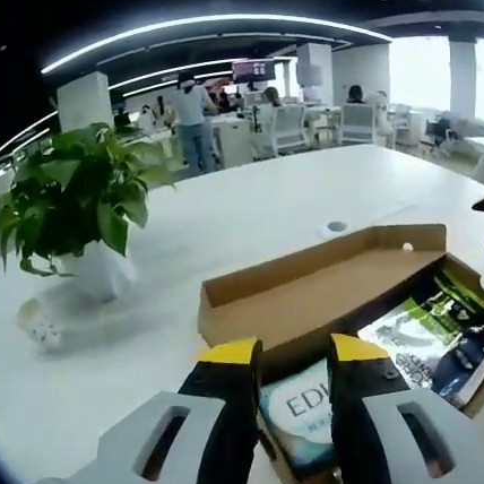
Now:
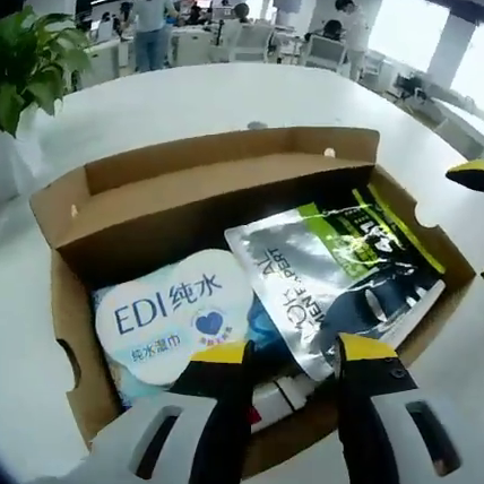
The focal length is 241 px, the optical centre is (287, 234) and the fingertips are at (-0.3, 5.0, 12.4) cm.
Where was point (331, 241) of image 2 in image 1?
[429, 323]
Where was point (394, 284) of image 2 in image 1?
[473, 341]
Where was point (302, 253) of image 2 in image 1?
[412, 337]
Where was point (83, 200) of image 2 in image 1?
[208, 312]
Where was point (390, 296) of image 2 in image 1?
[472, 350]
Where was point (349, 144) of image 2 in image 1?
[422, 237]
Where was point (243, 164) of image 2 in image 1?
[342, 270]
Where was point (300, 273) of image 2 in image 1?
[413, 350]
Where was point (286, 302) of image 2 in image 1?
[409, 371]
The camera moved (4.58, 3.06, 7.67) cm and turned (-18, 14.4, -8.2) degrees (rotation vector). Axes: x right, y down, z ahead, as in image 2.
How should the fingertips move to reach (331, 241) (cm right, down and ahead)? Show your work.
In image 1: (429, 323)
Lens distortion: too large to triangulate
Estimated depth ≈ 18.1 cm
Right of the camera = (x - centre x) · depth / focal length = (331 - 287) · 18.1 / 241 = 3.3 cm
Down from the camera = (y - centre y) · depth / focal length = (241 - 234) · 18.1 / 241 = 0.5 cm
From the fingertips = (right, down, depth) - fingertips = (3.3, 0.5, 18.1) - (-0.3, 5.0, 12.4) = (3.6, -4.5, 5.7) cm
Between the fingers? no
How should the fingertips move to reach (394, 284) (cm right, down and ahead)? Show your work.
In image 1: (473, 341)
Lens distortion: too large to triangulate
Estimated depth ≈ 16.8 cm
Right of the camera ≈ 8.1 cm
Down from the camera ≈ 3.8 cm
From the fingertips = (right, down, depth) - fingertips = (8.1, 3.8, 16.8) - (-0.3, 5.0, 12.4) = (8.4, -1.2, 4.4) cm
Between the fingers? no
